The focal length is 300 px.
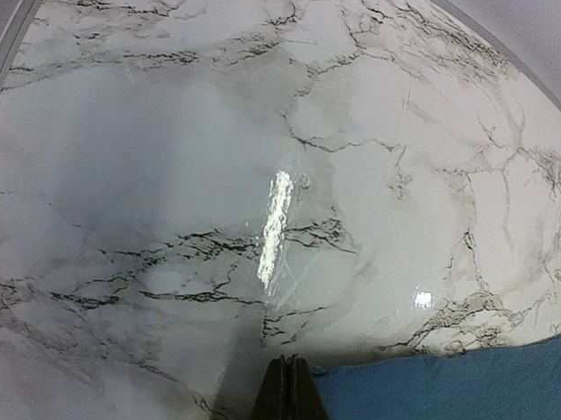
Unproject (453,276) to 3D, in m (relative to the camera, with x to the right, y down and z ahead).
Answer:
(0.097, 0.037, 0.147)

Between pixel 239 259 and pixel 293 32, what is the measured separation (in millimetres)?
104

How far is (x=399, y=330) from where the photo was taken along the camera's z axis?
5.37 inches

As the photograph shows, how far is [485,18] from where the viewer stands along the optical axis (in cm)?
15.8

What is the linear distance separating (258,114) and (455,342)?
0.168 m

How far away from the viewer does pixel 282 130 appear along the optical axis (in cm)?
12.1

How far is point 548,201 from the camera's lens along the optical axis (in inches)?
7.15

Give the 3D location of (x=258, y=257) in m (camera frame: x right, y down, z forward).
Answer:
(-0.009, 0.019, 0.118)

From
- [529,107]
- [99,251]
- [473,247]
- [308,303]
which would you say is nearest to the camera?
[99,251]

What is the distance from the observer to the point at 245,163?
4.60 inches

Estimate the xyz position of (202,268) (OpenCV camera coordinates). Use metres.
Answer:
(-0.030, 0.023, 0.112)

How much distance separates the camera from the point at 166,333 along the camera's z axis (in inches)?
4.24

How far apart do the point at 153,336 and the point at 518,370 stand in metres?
0.257

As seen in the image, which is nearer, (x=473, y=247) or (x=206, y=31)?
(x=206, y=31)

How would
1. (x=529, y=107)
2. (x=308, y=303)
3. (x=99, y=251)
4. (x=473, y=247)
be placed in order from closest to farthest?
(x=99, y=251), (x=308, y=303), (x=473, y=247), (x=529, y=107)

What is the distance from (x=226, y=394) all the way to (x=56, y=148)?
12.5 centimetres

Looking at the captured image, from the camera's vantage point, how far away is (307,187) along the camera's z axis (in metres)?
0.124

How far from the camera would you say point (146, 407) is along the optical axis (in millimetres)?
104

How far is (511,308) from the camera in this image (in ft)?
0.544

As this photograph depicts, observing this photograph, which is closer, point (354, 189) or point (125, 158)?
point (125, 158)

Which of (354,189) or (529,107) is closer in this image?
(354,189)

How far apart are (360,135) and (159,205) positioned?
0.299 ft
